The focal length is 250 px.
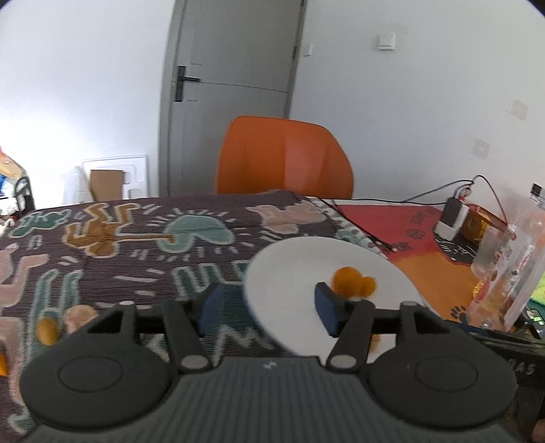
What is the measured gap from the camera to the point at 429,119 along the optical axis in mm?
749

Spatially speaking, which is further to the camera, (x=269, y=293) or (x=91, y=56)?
(x=91, y=56)

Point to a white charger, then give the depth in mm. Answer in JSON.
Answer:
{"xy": [451, 221], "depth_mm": 517}

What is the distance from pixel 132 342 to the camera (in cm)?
6.1

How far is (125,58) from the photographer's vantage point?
1091 millimetres

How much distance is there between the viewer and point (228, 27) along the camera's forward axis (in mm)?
1227

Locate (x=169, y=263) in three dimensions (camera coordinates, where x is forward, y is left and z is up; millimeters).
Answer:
(309, 129, -46)

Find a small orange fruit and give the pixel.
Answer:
(46,330)

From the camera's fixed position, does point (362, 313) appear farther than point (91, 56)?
No

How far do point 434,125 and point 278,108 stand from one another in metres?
1.164

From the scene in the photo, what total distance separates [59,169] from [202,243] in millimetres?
1616

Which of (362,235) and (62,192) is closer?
(362,235)

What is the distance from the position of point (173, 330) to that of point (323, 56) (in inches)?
64.00

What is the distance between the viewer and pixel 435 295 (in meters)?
0.331

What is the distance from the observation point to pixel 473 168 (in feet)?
2.028

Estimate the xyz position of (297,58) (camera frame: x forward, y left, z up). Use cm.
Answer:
(148.1, -19.4, 118.8)

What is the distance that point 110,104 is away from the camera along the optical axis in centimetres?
120.1

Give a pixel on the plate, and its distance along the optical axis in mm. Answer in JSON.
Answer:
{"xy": [289, 273], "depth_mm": 302}

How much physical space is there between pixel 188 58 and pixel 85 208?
133.7 centimetres

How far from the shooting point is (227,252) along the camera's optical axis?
0.352m

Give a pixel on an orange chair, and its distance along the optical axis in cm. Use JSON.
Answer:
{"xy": [285, 156], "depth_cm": 82.2}
